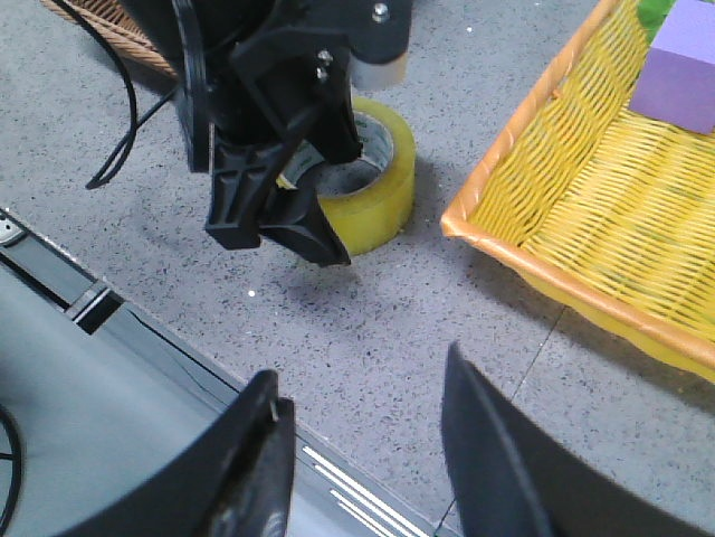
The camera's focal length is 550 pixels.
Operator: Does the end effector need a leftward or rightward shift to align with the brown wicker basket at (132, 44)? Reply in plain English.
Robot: Measured against the claw, the brown wicker basket at (132, 44) lies left.
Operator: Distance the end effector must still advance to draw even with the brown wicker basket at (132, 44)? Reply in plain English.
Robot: The gripper's remaining advance to be level with the brown wicker basket at (132, 44) is 35.7 centimetres.
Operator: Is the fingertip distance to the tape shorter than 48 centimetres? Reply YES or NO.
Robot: YES
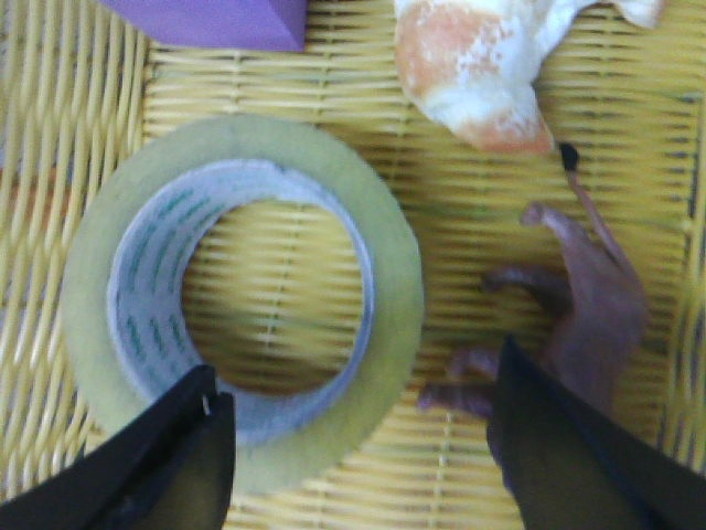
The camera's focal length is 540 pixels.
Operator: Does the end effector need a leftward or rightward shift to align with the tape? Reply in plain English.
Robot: Measured against the claw, the tape lies left.
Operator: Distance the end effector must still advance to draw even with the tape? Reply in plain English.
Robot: The gripper's remaining advance to be level with the tape is 6.5 centimetres.
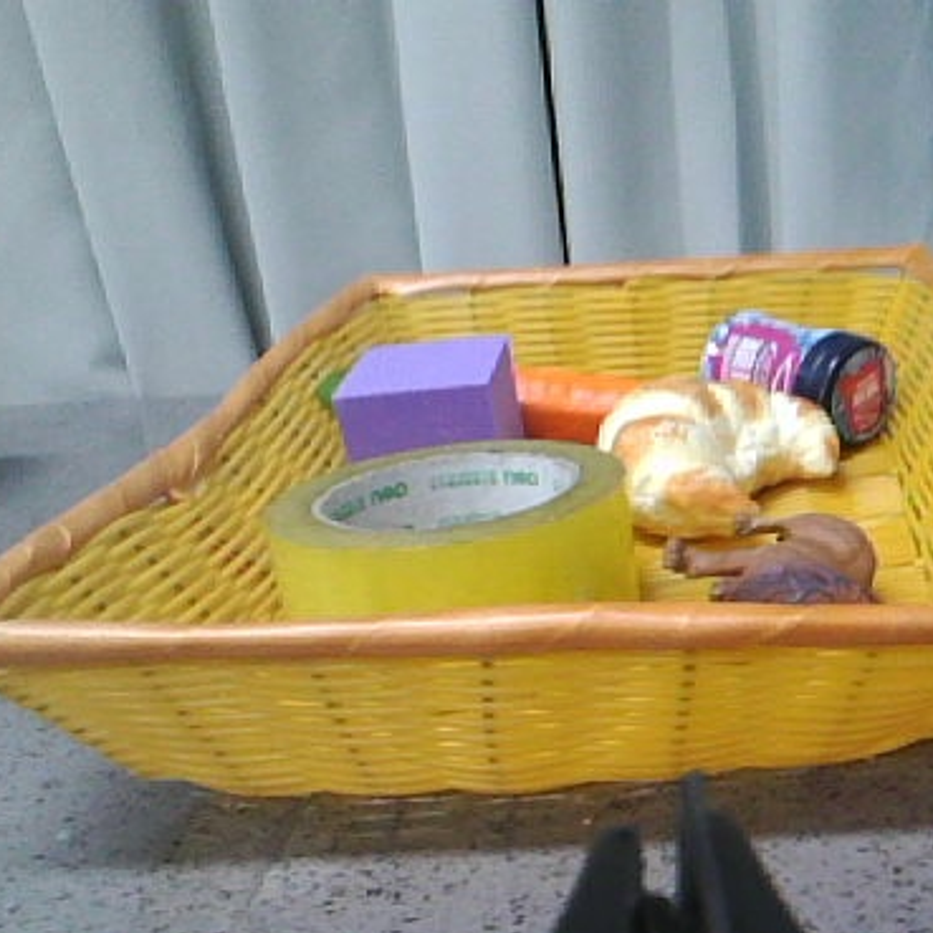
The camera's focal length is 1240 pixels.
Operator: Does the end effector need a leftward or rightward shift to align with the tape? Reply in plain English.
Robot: Measured against the claw, the tape lies left.
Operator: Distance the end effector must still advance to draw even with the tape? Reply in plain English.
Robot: The gripper's remaining advance to be level with the tape is 23.3 centimetres.
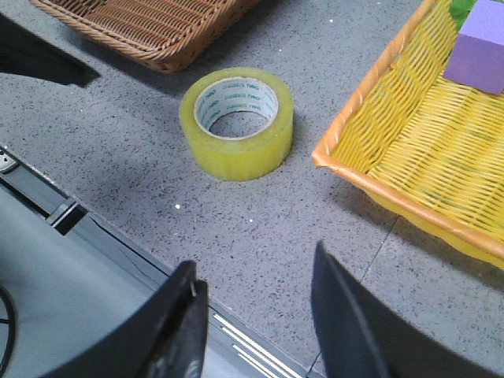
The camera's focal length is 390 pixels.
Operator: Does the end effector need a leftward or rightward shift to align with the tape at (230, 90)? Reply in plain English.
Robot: Measured against the claw, the tape lies left.
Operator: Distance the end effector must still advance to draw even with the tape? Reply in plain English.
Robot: The gripper's remaining advance to be level with the tape is 31.7 centimetres.
